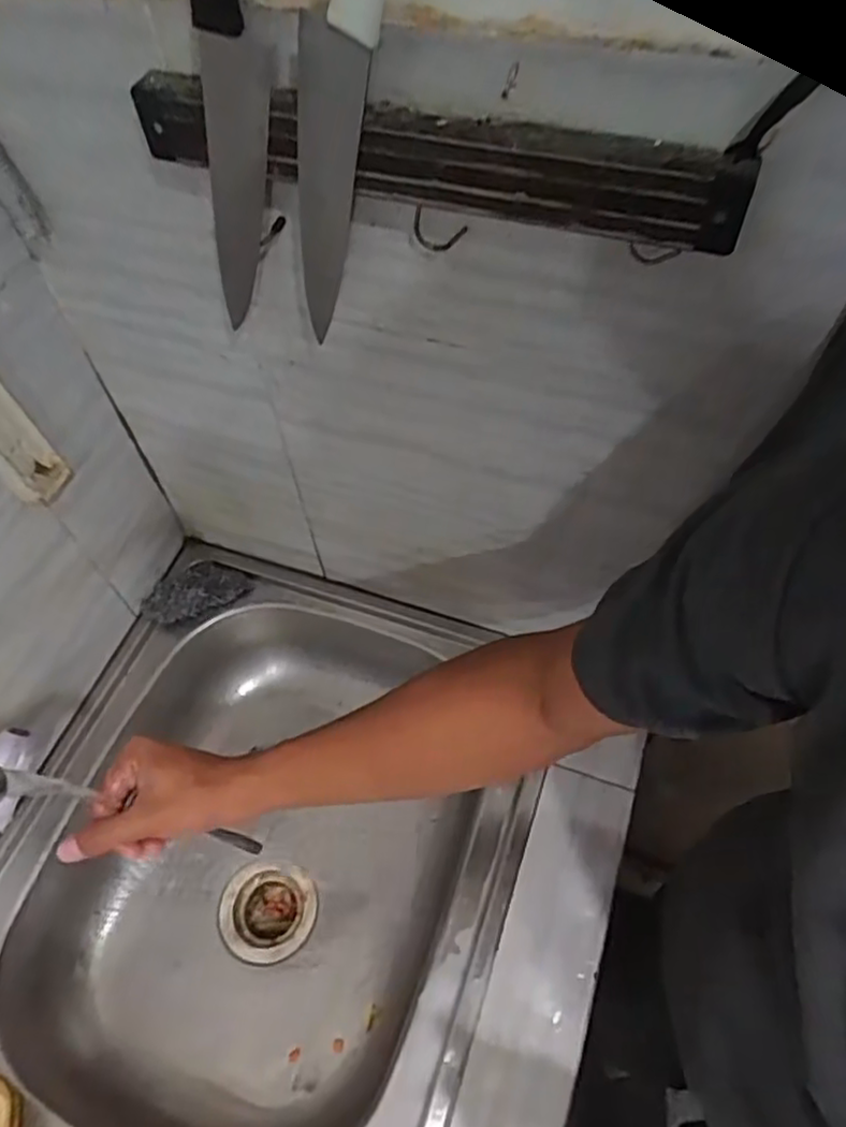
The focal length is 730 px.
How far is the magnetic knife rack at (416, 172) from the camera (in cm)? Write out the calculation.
Endpoints: (133, 104), (746, 208)
Actual size ~ 33.2 cm
Apparent size = sqrt((746 - 133)**2 + (208 - 104)**2) = 622 px
Depth = focal length * actual size / apparent size = 730 * 33.2 / 622 = 39.0 cm
